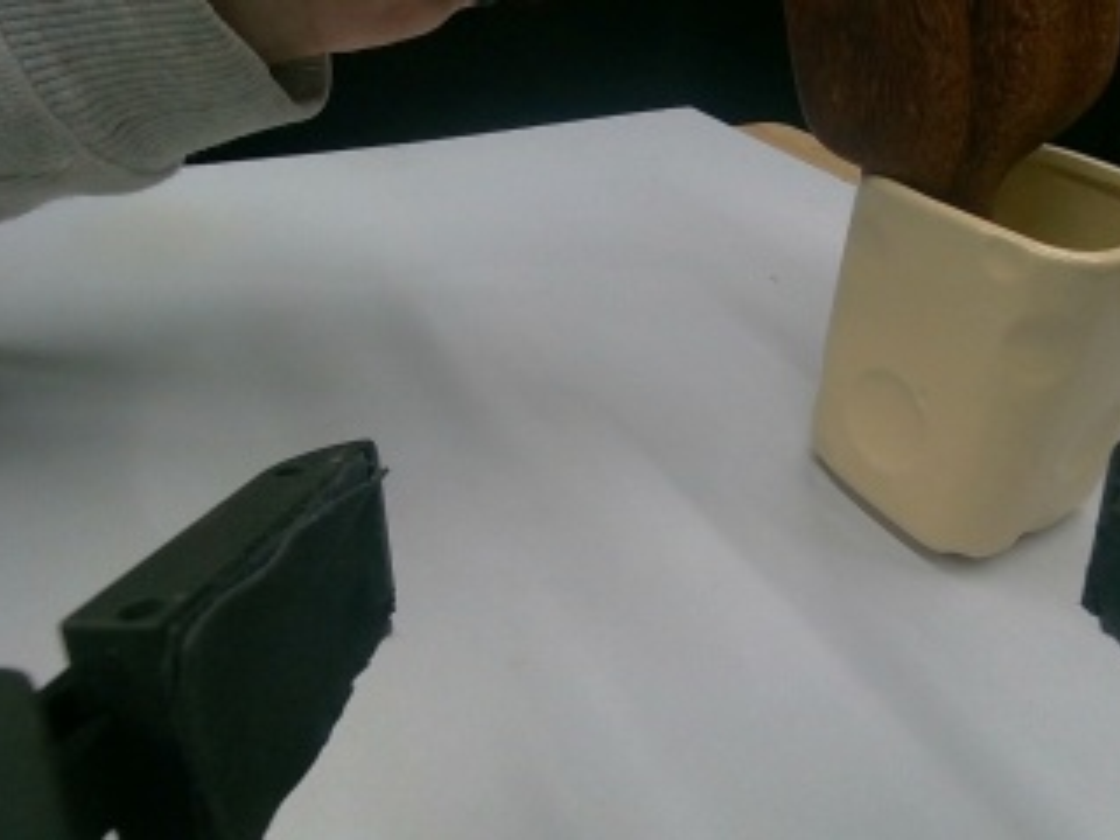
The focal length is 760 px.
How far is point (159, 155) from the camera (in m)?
0.237
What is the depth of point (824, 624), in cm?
22.4
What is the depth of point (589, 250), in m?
0.422
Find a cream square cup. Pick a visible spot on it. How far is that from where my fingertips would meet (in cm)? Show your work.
Where the fingertips would meet: pixel (734, 464), depth ≈ 11.2 cm
Cream square cup: pixel (1006, 316), depth ≈ 19.2 cm
Ahead = object depth - fingertip depth = 19.2 - 11.2 = 8.0 cm
Right of the fingertips ≈ 7.5 cm
Down from the fingertips ≈ -3.2 cm
Total distance = √(ahead² + right² + down²) = √(8.0² + 7.5² + (-3.2)²) = 11.4 cm
